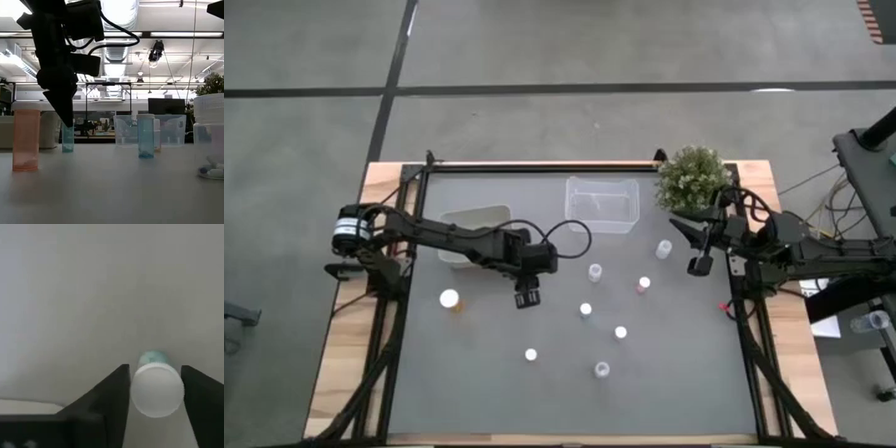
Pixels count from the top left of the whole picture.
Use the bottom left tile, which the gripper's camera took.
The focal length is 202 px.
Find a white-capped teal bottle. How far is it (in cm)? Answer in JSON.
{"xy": [156, 389], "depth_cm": 9.4}
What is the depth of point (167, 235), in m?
0.148
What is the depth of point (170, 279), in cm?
15.0
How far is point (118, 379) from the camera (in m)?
0.086
